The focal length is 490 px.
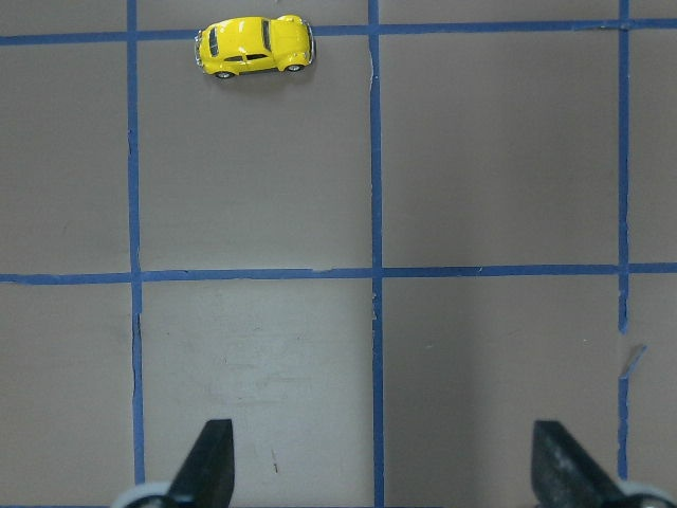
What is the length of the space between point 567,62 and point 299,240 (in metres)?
0.315

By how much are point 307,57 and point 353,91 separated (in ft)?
0.180

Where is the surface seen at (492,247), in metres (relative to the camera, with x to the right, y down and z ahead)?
(0.149, -0.009, 0.484)

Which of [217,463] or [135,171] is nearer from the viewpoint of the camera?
[217,463]

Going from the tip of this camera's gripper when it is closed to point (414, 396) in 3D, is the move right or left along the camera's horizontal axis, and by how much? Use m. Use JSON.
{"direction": "right", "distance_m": 0.060}

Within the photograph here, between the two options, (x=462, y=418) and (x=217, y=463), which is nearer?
(x=217, y=463)

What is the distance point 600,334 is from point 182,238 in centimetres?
42.5

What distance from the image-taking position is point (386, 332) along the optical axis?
0.488 meters

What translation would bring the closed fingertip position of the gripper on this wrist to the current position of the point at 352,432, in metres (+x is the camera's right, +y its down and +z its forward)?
(-0.001, 0.119, 0.330)

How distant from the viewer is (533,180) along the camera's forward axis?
48.2cm

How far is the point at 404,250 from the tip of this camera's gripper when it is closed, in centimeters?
33.6

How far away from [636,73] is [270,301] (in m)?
0.423

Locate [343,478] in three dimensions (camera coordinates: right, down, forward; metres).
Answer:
(0.002, 0.223, 0.491)

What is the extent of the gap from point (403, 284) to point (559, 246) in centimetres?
15.7

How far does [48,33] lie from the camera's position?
1.608 ft

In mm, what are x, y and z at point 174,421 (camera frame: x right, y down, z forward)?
(-168, 167, 494)

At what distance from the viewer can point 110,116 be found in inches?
19.30

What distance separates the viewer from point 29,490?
19.60 inches

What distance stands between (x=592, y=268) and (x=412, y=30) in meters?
0.294

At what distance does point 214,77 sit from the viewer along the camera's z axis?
1.601 feet

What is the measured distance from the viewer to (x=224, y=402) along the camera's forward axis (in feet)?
1.616

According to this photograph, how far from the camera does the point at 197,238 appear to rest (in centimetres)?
49.0

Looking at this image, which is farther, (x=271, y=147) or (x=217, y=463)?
(x=271, y=147)

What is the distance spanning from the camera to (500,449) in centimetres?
48.7

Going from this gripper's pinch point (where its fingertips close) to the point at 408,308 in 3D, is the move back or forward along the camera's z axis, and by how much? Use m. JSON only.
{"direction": "forward", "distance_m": 0.327}
